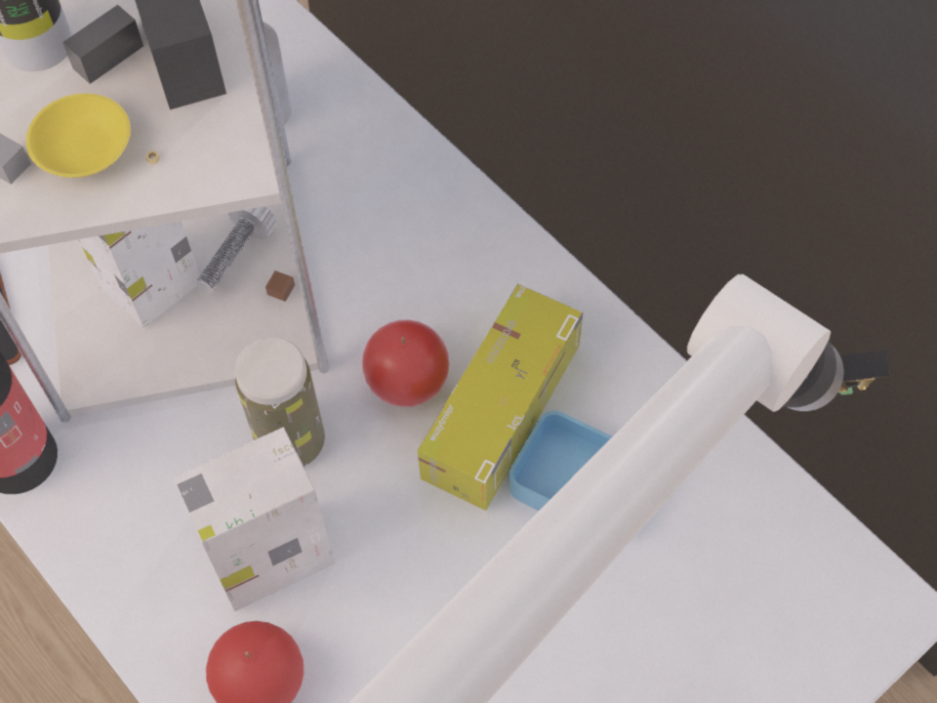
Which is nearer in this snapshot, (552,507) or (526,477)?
(552,507)

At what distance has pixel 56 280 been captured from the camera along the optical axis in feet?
4.803

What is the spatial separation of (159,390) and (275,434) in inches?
9.58

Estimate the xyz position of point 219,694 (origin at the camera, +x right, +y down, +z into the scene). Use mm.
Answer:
(-208, 286, 1213)

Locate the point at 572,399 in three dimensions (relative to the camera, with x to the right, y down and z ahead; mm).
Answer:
(101, 47, 1405)

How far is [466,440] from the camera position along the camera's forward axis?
1313 mm

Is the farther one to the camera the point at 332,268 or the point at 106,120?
the point at 332,268

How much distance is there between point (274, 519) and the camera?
1189 millimetres

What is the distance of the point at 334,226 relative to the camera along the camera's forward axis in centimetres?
150.7

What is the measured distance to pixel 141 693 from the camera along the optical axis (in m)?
1.273

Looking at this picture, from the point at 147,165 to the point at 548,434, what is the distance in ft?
1.496

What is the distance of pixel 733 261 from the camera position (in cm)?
169.6

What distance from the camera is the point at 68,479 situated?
1.373m

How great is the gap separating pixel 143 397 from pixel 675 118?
25.71 inches

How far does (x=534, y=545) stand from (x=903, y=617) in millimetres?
691

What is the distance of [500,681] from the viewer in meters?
0.677
